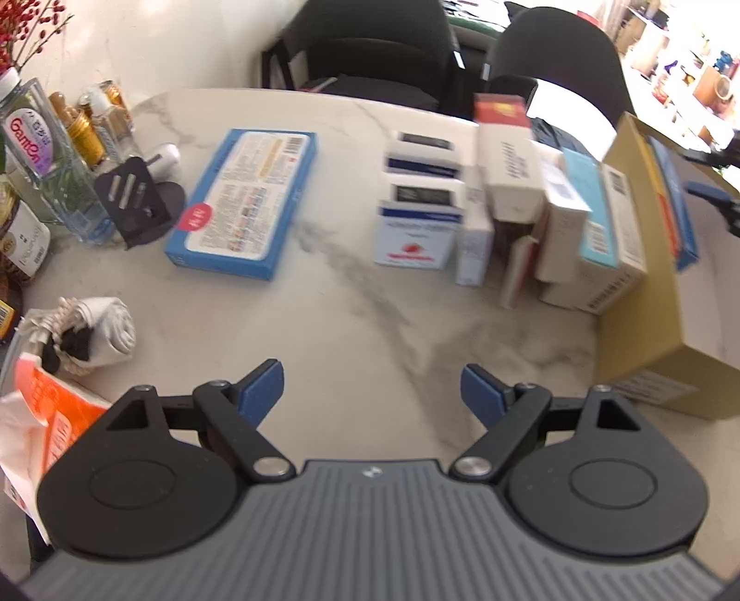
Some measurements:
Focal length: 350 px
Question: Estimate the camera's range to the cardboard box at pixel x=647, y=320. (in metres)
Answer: approximately 0.197 m

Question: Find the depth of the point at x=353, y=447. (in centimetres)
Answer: approximately 22.9 cm

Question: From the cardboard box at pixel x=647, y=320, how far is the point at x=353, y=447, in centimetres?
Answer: approximately 24.2 cm

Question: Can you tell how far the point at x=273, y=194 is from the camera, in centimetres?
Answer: approximately 29.8 cm

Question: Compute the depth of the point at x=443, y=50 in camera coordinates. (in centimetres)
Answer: approximately 73.9 cm

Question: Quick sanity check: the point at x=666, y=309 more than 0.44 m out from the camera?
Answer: no

